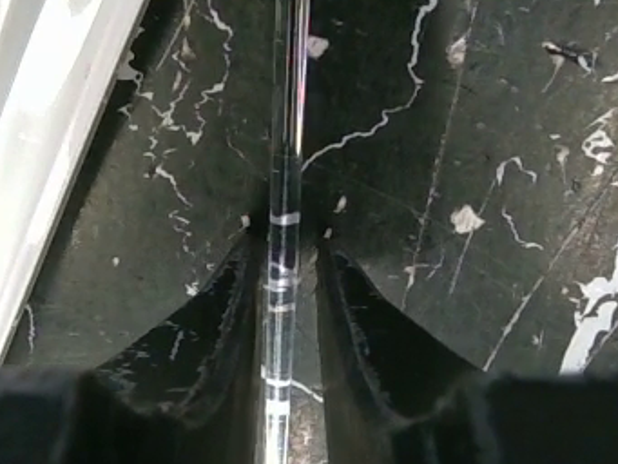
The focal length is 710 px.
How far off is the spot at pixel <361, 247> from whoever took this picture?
15 cm
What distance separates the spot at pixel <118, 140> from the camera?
14 cm
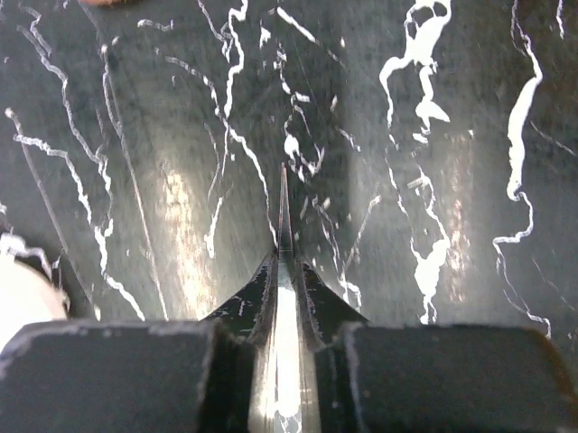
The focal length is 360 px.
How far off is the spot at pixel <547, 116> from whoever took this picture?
14 cm
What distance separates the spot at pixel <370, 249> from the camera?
16 cm
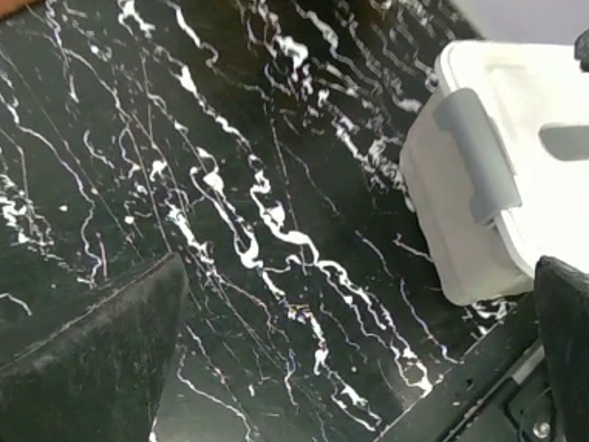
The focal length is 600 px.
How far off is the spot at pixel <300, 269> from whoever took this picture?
53 cm
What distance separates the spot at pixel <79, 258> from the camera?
48 cm
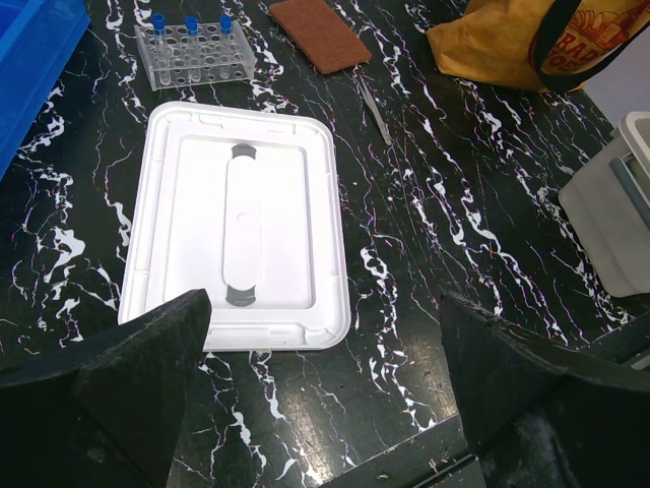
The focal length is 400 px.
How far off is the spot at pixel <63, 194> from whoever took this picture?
40 cm
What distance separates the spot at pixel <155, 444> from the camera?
10 cm
